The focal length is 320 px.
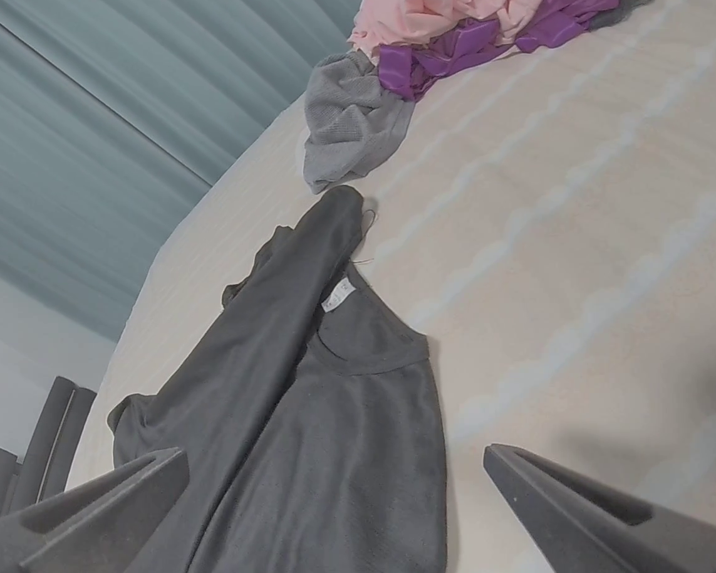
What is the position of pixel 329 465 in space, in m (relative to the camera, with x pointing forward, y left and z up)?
(0.180, 0.016, -0.108)

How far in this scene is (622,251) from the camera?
0.469 feet

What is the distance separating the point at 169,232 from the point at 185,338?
4.914 ft

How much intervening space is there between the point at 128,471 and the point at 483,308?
0.181 metres

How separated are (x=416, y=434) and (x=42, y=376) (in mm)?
2799

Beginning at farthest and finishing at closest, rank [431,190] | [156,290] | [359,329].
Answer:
[156,290]
[431,190]
[359,329]

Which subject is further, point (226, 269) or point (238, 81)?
point (238, 81)

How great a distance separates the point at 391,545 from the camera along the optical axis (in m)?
0.133

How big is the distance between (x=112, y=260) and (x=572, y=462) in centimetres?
229.0

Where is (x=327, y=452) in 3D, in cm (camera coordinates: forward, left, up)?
(18.6, 1.7, -10.2)

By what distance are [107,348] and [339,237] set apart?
8.842 feet

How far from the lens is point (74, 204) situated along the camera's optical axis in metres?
1.411

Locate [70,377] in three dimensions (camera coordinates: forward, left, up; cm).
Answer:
(175.5, 205.2, -65.4)

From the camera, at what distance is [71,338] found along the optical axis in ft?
6.123

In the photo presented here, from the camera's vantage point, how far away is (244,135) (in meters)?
1.426

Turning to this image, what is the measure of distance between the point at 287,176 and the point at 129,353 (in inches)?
24.64

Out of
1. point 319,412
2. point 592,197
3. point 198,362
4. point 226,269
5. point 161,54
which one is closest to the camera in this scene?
point 592,197

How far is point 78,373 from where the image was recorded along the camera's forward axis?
182.3cm

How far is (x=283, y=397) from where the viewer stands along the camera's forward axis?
0.245 metres

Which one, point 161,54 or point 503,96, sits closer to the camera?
point 503,96

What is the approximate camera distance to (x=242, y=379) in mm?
295

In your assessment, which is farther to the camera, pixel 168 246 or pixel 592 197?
pixel 168 246

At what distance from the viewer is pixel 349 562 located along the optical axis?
0.135 metres
